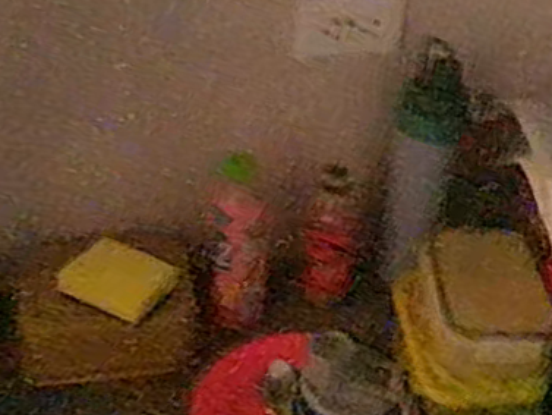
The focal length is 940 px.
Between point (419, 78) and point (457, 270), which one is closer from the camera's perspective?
point (457, 270)

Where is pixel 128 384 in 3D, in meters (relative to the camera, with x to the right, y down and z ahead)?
(-0.160, 0.193, 1.036)

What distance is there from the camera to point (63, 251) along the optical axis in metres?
0.933

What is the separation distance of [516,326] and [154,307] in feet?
1.254

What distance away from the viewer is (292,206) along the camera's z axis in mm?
1053

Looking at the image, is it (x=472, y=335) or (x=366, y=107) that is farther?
(x=366, y=107)

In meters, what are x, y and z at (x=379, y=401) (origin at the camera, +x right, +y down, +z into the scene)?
(0.108, 0.201, 0.964)

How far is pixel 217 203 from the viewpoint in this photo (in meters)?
1.004

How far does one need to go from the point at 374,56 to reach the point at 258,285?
284 mm

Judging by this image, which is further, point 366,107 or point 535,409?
point 366,107

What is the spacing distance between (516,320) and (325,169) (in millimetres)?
273

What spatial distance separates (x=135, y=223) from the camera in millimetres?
964

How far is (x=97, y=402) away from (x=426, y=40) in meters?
0.536

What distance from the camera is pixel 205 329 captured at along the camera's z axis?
1.062 m

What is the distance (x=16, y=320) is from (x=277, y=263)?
0.282 meters

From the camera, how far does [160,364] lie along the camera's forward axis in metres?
1.056

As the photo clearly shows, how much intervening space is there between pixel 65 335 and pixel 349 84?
397mm

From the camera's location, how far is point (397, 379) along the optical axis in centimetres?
97.0

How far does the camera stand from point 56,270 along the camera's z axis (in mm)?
940

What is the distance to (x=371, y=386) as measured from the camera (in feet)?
3.186

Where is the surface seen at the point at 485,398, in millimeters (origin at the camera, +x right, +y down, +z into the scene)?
(209, 191, 921)
